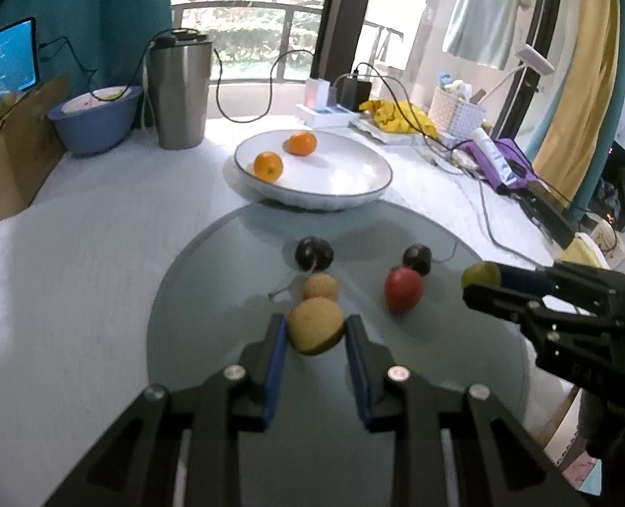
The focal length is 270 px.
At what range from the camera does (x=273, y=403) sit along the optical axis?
0.245ft

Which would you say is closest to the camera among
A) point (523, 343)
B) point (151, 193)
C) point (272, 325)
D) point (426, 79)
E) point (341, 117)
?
point (272, 325)

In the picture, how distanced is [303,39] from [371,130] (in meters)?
1.78

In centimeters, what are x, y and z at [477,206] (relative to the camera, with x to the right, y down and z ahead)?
(24.4, -7.0, 34.0)

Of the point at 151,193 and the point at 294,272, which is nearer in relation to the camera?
the point at 294,272

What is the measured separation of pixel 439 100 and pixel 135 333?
2.095 feet

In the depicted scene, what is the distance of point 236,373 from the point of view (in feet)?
0.25

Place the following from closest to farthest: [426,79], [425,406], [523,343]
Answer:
[425,406]
[523,343]
[426,79]

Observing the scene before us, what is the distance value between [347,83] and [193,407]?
53.9cm

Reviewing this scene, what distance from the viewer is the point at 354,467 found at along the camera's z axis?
0.11 m

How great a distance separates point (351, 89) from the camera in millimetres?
437

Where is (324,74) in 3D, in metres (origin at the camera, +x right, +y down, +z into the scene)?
(0.025, -0.382, 0.479)

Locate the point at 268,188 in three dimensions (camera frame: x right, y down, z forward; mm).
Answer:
(-39, -57, 230)

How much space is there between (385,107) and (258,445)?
19.50 inches

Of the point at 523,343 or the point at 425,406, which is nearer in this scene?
the point at 425,406

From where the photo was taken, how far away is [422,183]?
35.3 centimetres

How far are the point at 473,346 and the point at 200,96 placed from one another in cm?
41.3

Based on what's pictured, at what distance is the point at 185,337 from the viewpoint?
152 mm

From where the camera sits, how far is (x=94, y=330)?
0.14m

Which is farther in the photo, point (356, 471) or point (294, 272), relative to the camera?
point (294, 272)

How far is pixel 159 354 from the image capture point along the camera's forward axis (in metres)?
0.14

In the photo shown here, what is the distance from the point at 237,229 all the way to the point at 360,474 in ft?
0.68

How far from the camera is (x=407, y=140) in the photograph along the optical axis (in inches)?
17.35
